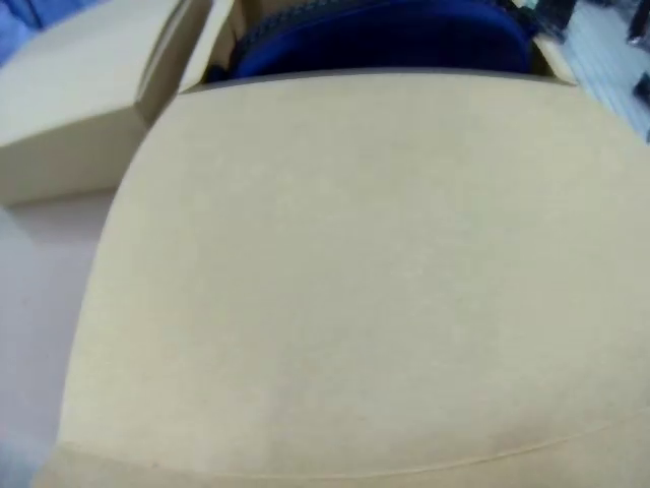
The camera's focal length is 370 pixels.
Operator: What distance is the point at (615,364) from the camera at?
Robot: Around 0.083 metres
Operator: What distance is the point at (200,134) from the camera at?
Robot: Around 0.152 metres
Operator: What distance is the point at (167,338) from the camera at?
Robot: Around 0.102 metres
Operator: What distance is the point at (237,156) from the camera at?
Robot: Around 0.141 metres
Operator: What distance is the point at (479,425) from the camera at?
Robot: Around 0.081 metres
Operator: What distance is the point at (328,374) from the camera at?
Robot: Around 0.093 metres
